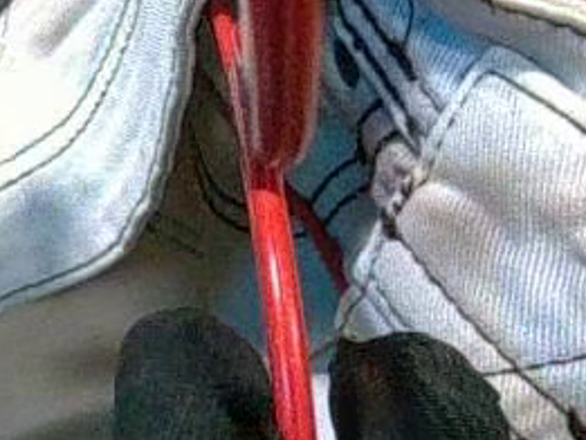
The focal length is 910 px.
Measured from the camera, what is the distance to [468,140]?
12.3cm

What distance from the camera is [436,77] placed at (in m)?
0.127

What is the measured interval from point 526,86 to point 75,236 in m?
0.068

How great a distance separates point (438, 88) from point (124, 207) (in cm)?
4.7

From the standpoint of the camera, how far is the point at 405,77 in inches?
5.19

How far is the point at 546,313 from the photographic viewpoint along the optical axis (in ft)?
0.376

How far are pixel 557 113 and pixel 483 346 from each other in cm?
3.1

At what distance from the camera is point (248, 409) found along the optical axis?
3.02 inches

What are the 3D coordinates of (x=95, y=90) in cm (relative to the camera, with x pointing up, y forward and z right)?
(2.0, 14.0, -3.1)

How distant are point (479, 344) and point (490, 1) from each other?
0.044m

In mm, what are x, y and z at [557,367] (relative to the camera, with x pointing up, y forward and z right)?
(-18, 111, 32)

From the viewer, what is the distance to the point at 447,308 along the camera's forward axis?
0.126 metres

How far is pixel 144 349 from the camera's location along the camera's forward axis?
0.085 m

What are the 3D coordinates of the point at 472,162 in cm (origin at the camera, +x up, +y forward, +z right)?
(0.7, 12.3, 2.4)

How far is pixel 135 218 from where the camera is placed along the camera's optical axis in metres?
0.131

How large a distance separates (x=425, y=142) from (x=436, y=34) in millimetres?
15

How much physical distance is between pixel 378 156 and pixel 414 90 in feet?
0.043

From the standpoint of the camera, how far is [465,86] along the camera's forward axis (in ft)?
0.404
